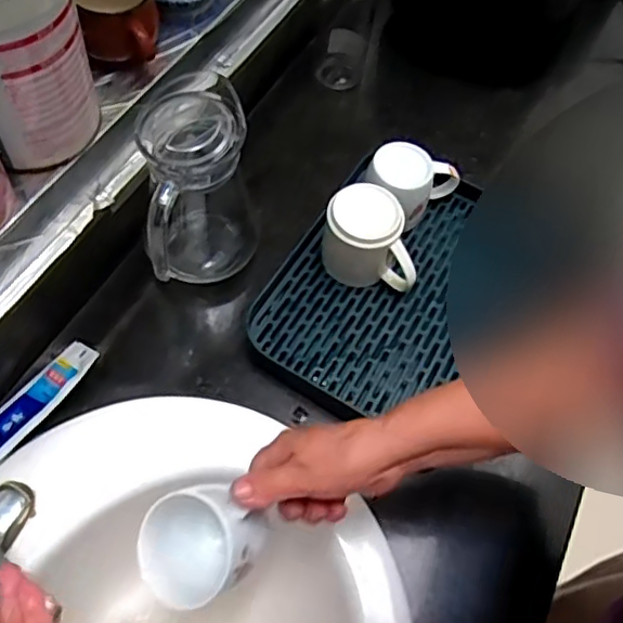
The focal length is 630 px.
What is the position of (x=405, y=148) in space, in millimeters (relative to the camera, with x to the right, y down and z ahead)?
(105, -181, 691)

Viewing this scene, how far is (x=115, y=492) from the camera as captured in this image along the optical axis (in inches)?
23.06

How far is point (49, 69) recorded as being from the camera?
47.6 centimetres

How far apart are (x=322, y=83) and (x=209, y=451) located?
21.03 inches

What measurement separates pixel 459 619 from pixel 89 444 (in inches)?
14.57

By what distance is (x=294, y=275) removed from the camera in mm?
707

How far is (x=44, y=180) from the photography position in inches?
22.08

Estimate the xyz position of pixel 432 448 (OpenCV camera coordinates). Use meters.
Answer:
(0.084, 0.094, 0.451)

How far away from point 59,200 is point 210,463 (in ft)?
0.961

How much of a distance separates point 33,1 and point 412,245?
0.467 m

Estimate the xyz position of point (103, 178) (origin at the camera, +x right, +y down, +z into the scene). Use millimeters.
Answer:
(-215, -138, 630)

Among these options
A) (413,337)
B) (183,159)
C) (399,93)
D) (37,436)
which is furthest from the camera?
(399,93)

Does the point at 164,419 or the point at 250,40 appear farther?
the point at 250,40

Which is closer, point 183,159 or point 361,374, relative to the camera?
point 183,159

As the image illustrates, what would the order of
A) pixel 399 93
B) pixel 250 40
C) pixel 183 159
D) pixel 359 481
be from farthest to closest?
pixel 399 93, pixel 250 40, pixel 183 159, pixel 359 481

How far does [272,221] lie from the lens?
76.4 cm

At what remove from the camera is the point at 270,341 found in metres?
0.660

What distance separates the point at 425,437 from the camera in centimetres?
44.9

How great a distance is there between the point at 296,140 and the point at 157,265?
0.304 m

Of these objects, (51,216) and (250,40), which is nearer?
(51,216)

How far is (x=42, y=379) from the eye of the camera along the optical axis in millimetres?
628

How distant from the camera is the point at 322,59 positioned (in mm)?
879

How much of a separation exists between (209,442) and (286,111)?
1.482 feet
